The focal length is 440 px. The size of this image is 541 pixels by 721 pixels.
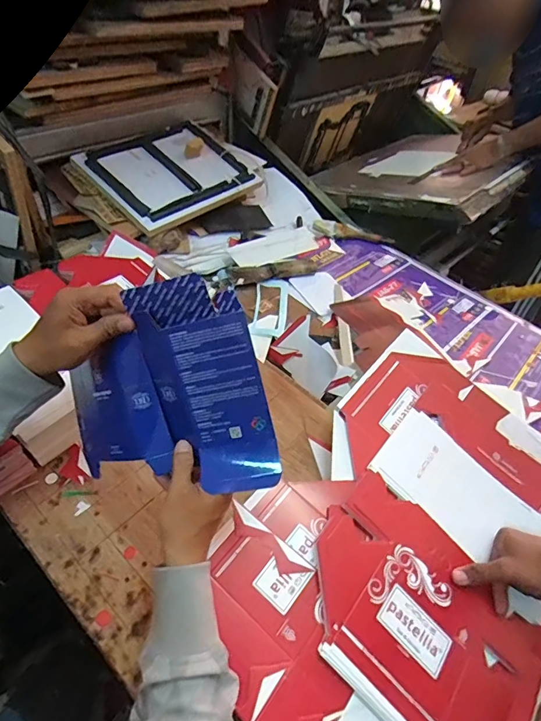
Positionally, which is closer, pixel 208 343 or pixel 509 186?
pixel 208 343

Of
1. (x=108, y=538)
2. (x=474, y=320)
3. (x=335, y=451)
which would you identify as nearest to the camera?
(x=108, y=538)

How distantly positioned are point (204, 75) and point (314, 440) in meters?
0.960

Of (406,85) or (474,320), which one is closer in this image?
(474,320)

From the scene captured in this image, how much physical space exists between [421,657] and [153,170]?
1.009 metres

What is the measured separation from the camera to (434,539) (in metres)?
0.553

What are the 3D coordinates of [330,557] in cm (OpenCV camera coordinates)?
(6.8, 22.6, 50.4)

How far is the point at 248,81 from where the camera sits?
1.153m

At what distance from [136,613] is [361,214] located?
3.620 feet

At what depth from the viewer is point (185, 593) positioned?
0.406m

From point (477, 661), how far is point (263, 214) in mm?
961

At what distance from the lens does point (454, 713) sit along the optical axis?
46.7 cm

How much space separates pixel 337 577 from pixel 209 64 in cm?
114.7

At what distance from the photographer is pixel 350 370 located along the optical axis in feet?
2.397

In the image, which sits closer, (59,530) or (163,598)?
(163,598)

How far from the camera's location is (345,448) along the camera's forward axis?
1.949 ft

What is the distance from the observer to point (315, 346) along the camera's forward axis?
2.473 feet

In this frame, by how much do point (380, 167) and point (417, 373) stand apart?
39.98 inches

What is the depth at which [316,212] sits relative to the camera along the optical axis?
1192 millimetres

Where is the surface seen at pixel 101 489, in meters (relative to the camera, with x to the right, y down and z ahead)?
(-0.219, 0.168, 0.569)

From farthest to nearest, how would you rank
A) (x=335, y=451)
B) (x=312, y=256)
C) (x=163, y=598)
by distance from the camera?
(x=312, y=256), (x=335, y=451), (x=163, y=598)

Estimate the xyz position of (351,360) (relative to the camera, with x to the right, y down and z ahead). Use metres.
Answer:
(0.137, 0.000, 0.745)

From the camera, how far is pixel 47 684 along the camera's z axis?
3.368 feet
